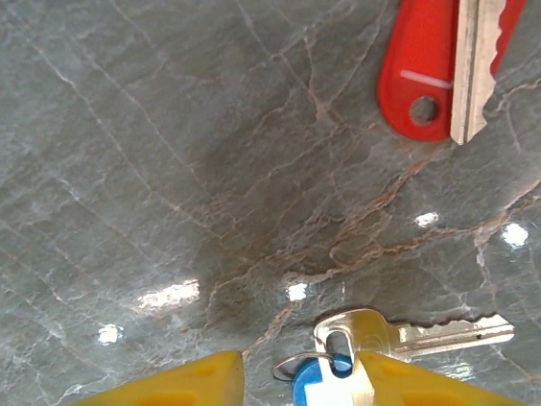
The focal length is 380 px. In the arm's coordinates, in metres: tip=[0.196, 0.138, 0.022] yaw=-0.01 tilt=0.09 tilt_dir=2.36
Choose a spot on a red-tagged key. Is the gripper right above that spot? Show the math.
Red-tagged key: pixel (415, 77)
Going straight down, the gripper lands at: (301, 340)
Error right in the image ≈ 0.022 m
Error up in the image ≈ 0.067 m
Image right, in the arm's axes = (cos(yaw), sin(yaw)) = (cos(-0.01), sin(-0.01)) = (1.000, -0.010)
Image up, in the arm's axes = (-sin(yaw), cos(yaw)) = (0.010, 1.000)
Move = error right × image right + error up × image up = 0.022 × (1.000, -0.010) + 0.067 × (0.010, 1.000) = (0.023, 0.067) m
Target = tip + move = (0.196, 0.138) + (0.023, 0.067) = (0.219, 0.205) m
Distance to move = √(0.023² + 0.067²) = 0.071 m
Lined up (within 0.02 m)? 0.071 ≥ 0.02, so no
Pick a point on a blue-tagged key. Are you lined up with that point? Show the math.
Blue-tagged key: pixel (322, 400)
Going straight down, the gripper lands at: (301, 340)
Error right in the image ≈ 0.006 m
Error up in the image ≈ -0.020 m
Image right, in the arm's axes = (cos(yaw), sin(yaw)) = (cos(-0.01), sin(-0.01)) = (1.000, -0.010)
Image up, in the arm's axes = (-sin(yaw), cos(yaw)) = (0.010, 1.000)
Move = error right × image right + error up × image up = 0.006 × (1.000, -0.010) + (-0.020) × (0.010, 1.000) = (0.006, -0.020) m
Target = tip + move = (0.196, 0.138) + (0.006, -0.020) = (0.202, 0.118) m
Distance to move = √(0.006² + (-0.020)²) = 0.021 m
Lined up (within 0.02 m)? 0.021 ≥ 0.02, so no
